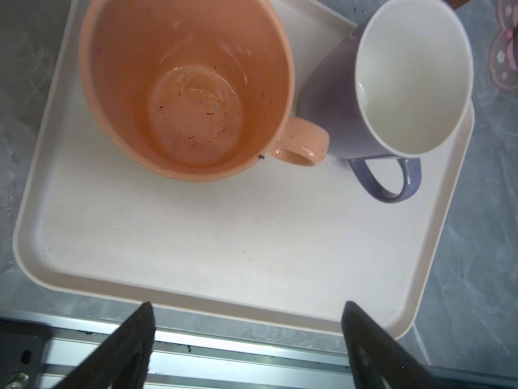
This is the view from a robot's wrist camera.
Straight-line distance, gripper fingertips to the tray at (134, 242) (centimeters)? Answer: 13.1 centimetres
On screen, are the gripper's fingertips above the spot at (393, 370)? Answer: yes
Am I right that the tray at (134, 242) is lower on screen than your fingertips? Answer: no
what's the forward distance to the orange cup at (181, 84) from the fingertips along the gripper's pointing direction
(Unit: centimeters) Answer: 12.6 centimetres
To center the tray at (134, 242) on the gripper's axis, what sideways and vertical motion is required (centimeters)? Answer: 9.4 centimetres to the left, 3.1 centimetres down
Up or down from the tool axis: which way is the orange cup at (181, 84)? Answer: up
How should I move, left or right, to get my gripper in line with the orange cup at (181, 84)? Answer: left
